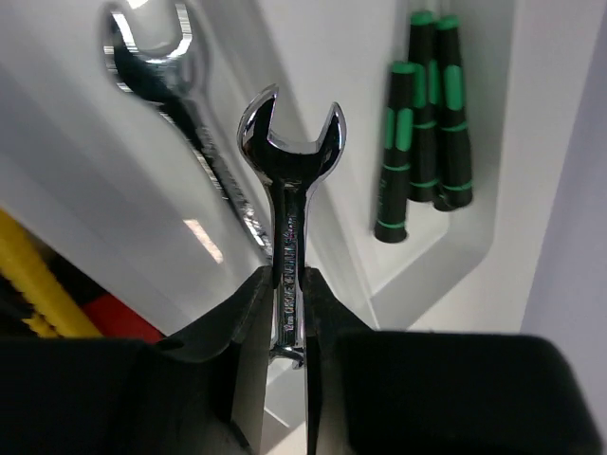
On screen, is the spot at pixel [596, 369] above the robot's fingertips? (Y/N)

N

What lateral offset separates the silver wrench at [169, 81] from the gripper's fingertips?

3.7 cm left

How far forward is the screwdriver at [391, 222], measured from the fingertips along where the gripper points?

5.6 cm

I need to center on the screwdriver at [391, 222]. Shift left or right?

right

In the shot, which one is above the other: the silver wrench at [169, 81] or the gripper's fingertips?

the silver wrench at [169, 81]

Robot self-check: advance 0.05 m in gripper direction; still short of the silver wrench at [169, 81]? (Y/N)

N

